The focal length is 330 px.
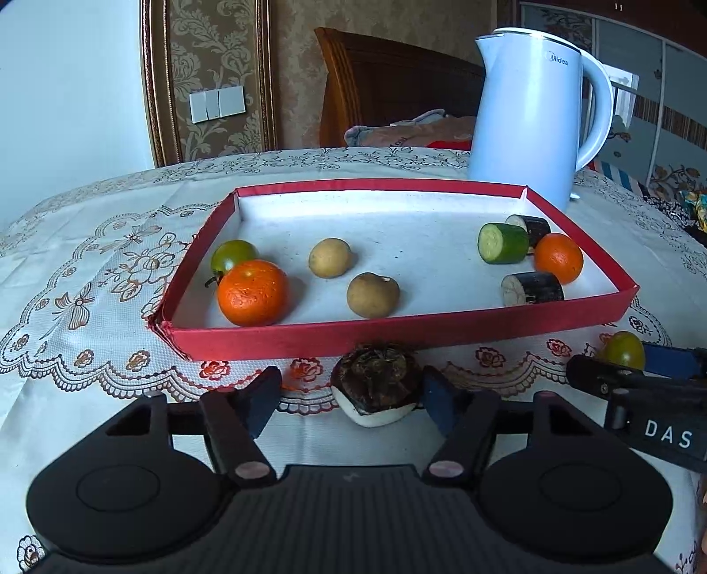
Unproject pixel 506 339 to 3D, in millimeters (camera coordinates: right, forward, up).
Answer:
(96, 186, -28)

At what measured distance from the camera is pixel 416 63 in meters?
1.259

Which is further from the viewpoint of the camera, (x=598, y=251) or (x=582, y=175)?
(x=582, y=175)

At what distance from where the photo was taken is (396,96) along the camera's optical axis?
1.200 m

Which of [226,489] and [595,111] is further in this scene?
[595,111]

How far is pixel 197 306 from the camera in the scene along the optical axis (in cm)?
19.6

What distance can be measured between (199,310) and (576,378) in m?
0.229

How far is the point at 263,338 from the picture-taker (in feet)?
0.513

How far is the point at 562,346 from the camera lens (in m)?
0.179

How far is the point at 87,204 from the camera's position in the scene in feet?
1.367

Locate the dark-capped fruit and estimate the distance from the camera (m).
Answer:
(376, 383), 0.132 m

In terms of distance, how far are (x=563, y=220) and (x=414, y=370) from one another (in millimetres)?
241

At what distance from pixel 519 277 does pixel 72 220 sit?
56.9 cm

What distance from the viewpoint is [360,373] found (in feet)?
0.448

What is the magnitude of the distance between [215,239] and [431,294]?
0.564ft

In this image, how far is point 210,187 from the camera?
0.410m

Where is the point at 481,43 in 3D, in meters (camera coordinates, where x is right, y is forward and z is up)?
(0.157, 0.287, 0.298)

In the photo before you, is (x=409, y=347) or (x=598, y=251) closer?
(x=409, y=347)
